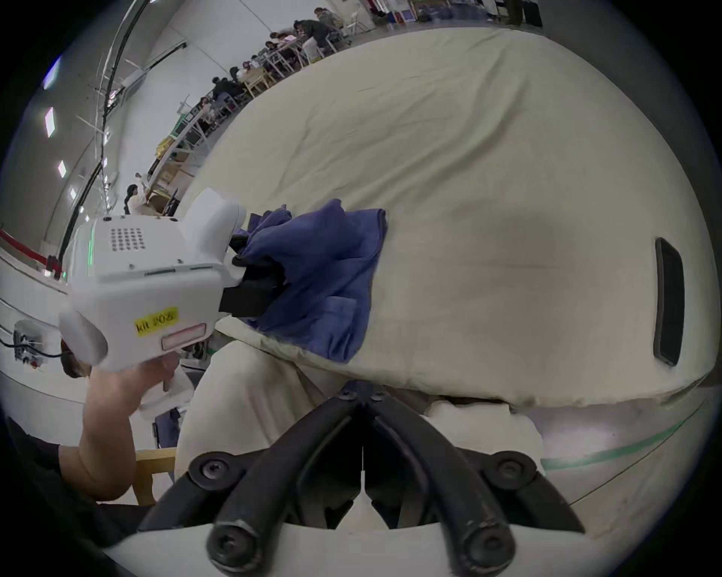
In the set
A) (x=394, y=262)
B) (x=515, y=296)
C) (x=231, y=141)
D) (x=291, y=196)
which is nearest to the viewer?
(x=515, y=296)

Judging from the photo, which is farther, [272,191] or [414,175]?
[272,191]

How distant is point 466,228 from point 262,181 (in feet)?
1.43

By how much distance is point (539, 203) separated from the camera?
0.17 meters

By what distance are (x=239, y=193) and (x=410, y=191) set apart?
0.45 meters

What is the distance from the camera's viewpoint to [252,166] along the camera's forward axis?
1.574ft

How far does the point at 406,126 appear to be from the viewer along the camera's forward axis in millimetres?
277

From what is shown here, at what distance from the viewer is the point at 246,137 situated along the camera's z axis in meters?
0.64

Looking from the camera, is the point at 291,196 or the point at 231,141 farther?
the point at 231,141

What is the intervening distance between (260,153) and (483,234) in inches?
23.91

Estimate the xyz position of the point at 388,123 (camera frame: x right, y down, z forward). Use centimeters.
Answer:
(4.7, -28.6, 29.6)

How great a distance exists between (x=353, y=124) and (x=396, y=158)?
6.50 inches

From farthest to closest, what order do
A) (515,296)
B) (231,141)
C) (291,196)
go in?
(231,141), (291,196), (515,296)

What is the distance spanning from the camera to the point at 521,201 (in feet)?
0.60

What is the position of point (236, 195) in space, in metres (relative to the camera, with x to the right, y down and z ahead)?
(-0.327, -0.245, 0.465)

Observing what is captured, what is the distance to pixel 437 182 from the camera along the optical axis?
0.23 m

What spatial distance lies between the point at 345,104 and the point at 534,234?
48.2cm

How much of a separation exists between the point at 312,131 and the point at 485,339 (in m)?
0.51

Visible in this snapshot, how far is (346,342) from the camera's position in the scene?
22.6 cm

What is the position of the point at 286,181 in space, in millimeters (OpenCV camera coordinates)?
(-142, -206, 361)

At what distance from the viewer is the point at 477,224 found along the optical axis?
0.653 feet

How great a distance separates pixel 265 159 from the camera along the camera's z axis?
0.45 m

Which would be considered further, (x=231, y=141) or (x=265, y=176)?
(x=231, y=141)
